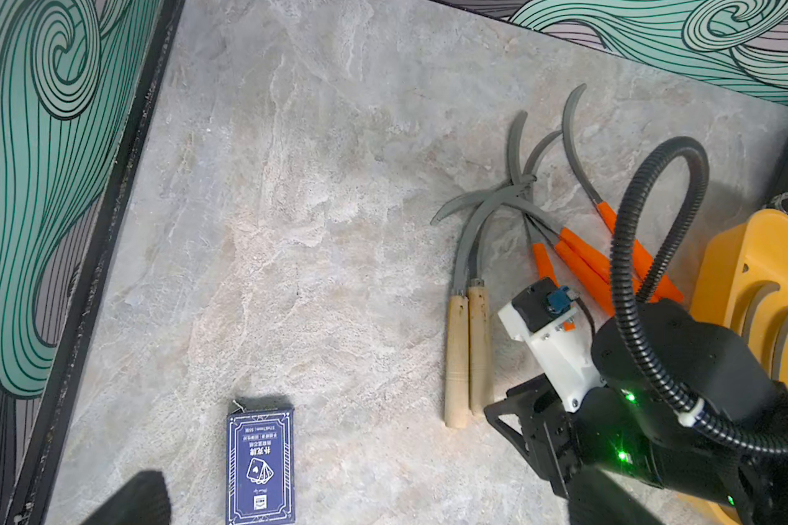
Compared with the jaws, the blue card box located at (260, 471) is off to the left.
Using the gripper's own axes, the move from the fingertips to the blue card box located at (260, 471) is 9.6 cm left, 25.0 cm down and 18.8 cm forward.
